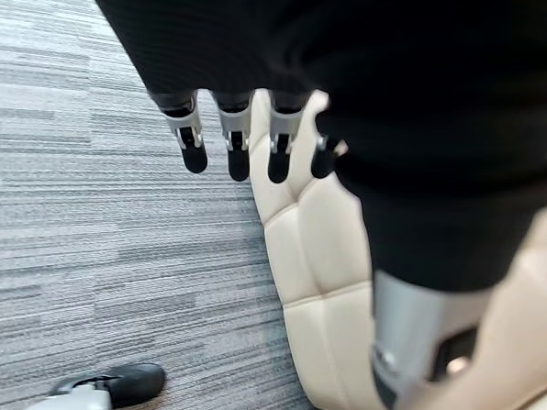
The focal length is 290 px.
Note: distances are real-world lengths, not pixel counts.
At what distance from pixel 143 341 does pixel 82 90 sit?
618mm

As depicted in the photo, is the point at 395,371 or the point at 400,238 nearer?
the point at 400,238

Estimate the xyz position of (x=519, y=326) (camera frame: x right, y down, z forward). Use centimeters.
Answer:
(35.1, 17.3, 39.0)

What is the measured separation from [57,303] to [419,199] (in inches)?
26.08

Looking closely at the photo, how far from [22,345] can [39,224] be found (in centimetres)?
22.1

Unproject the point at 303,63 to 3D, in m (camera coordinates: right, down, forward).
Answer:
(0.006, -0.027, 0.057)

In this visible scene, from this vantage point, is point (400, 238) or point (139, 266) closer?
point (400, 238)

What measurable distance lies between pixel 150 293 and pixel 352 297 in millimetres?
411

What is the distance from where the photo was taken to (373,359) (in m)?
0.088

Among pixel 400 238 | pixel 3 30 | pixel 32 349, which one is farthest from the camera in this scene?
pixel 3 30

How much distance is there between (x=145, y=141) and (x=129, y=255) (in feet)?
0.972

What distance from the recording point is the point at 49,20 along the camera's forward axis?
0.794m

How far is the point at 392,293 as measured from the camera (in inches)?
2.64

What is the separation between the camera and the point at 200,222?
0.703m

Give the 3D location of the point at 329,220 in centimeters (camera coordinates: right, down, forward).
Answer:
(9.6, 2.7, 48.2)

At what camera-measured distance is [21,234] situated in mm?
556

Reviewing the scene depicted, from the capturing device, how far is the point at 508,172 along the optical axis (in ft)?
0.157

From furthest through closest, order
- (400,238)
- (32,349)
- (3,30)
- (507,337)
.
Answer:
1. (3,30)
2. (32,349)
3. (507,337)
4. (400,238)

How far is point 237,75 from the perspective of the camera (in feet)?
0.240

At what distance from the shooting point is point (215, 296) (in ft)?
2.087

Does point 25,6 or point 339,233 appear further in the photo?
point 25,6

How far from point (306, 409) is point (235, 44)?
729 millimetres

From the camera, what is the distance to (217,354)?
0.588m
